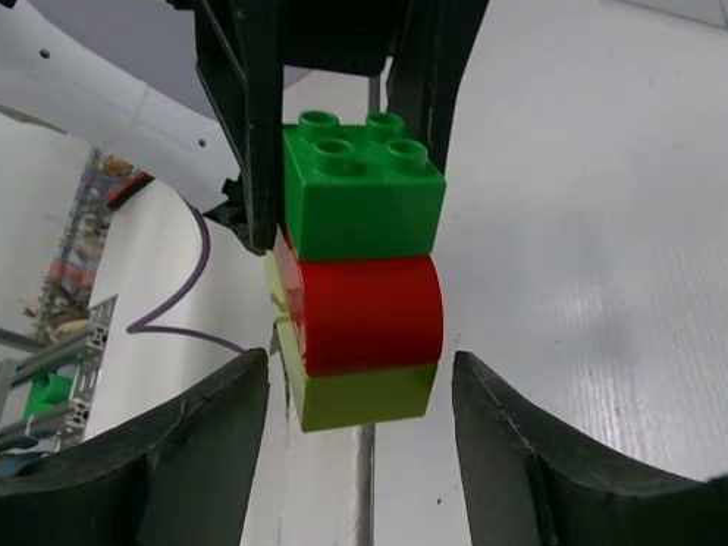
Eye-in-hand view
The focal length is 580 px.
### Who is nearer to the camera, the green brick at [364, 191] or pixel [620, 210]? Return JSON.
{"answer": "green brick at [364, 191]"}

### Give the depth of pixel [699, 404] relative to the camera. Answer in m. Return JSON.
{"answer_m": 0.326}

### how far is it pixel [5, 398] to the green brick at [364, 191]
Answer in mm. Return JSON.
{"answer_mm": 1068}

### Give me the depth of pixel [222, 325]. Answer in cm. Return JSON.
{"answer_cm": 69.7}

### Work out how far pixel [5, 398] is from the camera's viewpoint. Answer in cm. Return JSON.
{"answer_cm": 96.9}

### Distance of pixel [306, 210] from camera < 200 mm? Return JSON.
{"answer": true}

